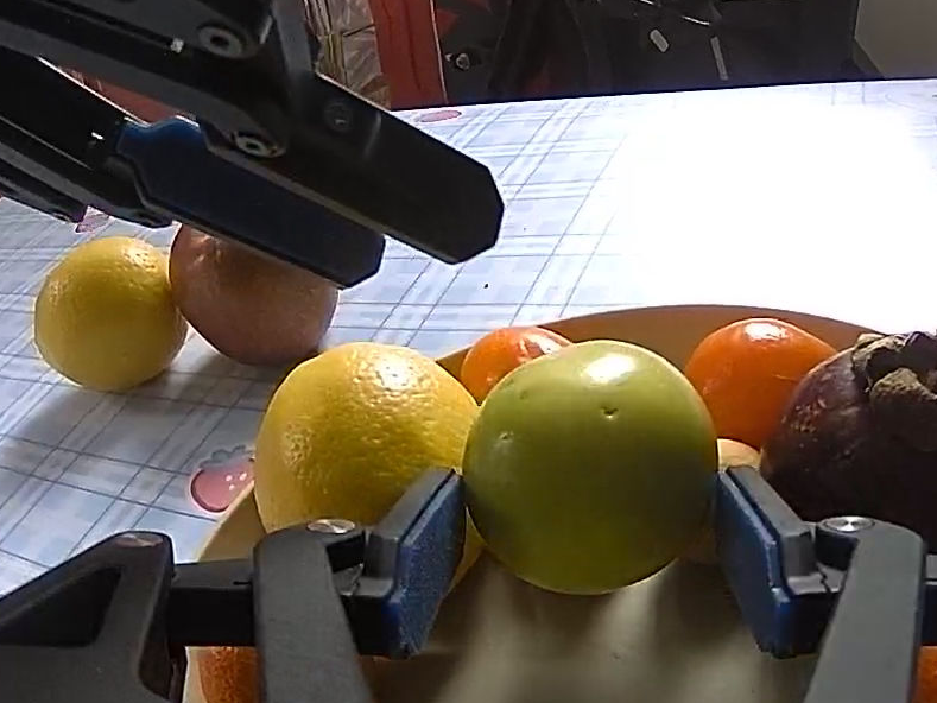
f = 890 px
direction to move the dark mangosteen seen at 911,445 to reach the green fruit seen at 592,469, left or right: left
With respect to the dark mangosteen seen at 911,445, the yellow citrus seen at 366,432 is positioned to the left in the frame.
